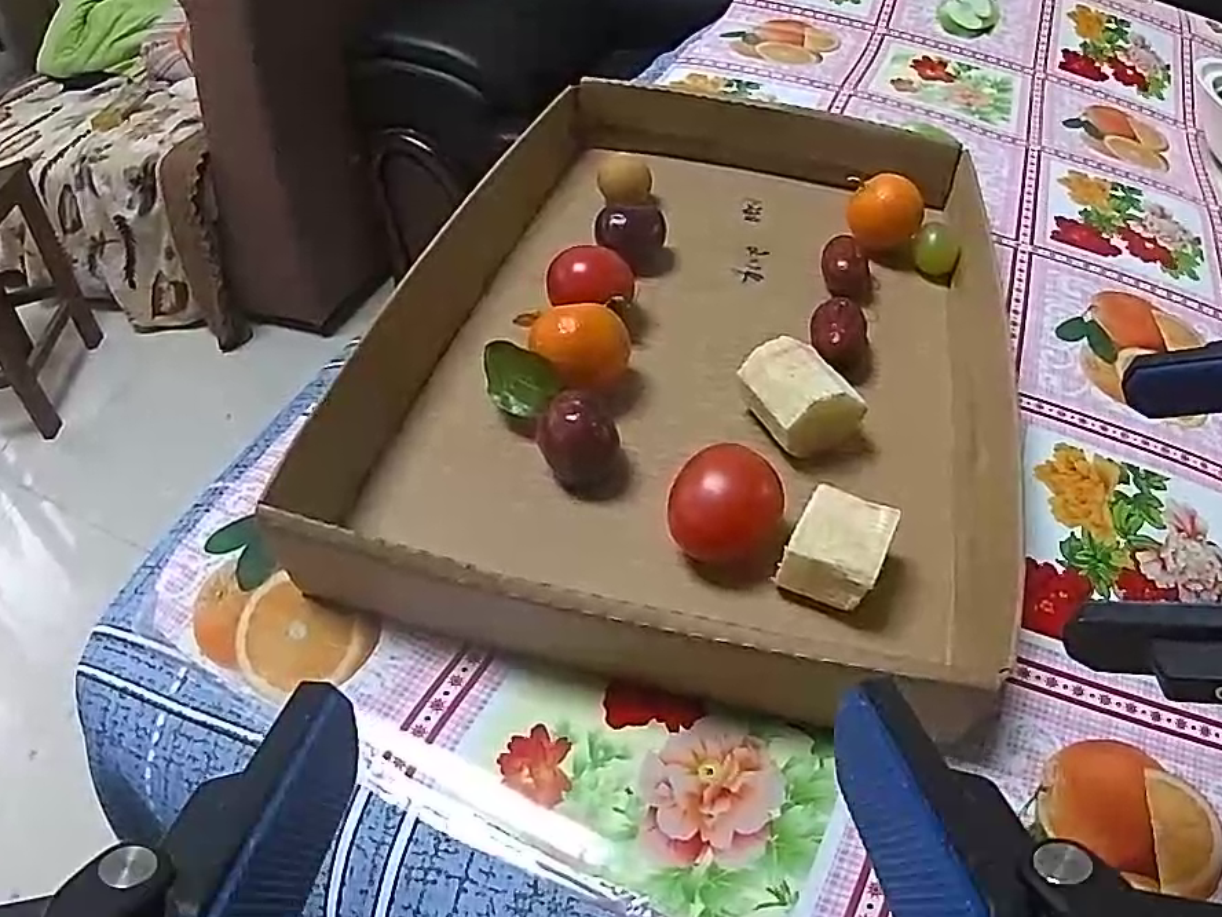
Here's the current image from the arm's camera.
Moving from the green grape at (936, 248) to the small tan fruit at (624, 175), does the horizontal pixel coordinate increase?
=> no
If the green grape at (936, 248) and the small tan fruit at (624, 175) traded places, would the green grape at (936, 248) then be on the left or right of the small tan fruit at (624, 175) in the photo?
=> left
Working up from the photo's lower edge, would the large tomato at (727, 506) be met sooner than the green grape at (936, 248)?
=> yes
